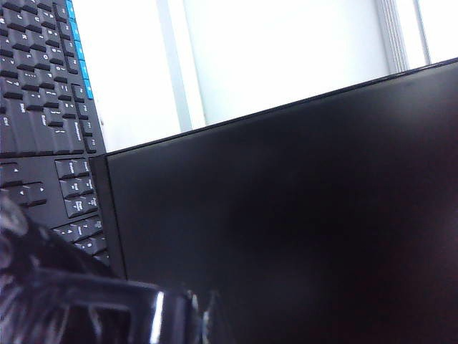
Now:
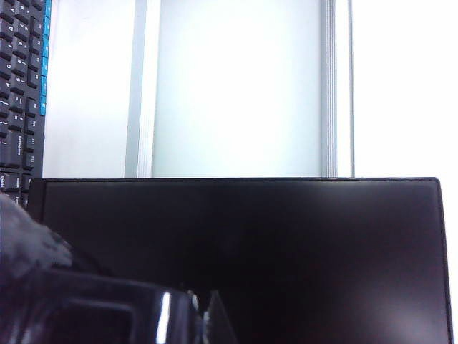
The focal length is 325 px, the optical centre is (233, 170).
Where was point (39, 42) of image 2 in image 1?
[67, 27]
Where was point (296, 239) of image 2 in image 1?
[376, 154]
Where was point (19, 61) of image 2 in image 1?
[54, 50]
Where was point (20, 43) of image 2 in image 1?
[50, 32]
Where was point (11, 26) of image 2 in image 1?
[36, 16]
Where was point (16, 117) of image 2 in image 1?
[66, 105]
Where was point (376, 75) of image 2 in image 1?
out of view
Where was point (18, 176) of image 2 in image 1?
[85, 160]
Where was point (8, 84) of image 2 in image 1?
[50, 75]
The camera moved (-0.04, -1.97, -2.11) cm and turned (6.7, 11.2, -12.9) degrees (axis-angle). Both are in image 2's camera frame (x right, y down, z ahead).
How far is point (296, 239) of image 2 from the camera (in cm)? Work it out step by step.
Match in image 1: (376, 154)
Lens distortion: small
With the camera's turn undone = (376, 154) rotated by (-6.7, -11.2, 12.9) degrees = (302, 215)
Disparity in y = 215 - 239 = -24 px
Pixels from centre = 215 - 170 = 45 px
Depth = (focal length * move down - pixels from centre * move ahead) / disparity = (325 * (-1.97) - 45 * (-2.11)) / (-24) = (-640.25 - (-94.95)) / (-24) = -545.3 / (-24) = 22.7 cm
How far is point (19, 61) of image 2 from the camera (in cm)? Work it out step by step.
Match in image 1: (54, 50)
Lens distortion: small
With the camera's turn undone = (54, 50) rotated by (-6.7, -11.2, 12.9) degrees = (3, 32)
Disparity in y = 32 - 61 = -29 px
Pixels from centre = 32 - 170 = -138 px
Depth = (focal length * move down - pixels from centre * move ahead) / disparity = (325 * (-1.97) - (-138) * (-2.11)) / (-29) = (-640.25 - 291.18) / (-29) = -931.43 / (-29) = 32.1 cm
